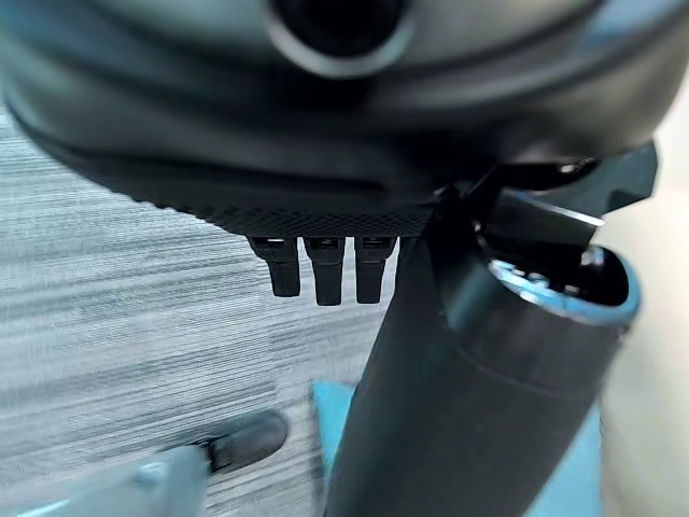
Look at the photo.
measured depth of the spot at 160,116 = 0.054 m
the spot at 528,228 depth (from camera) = 0.072 m
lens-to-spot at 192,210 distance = 0.081 m
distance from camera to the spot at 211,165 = 0.062 m
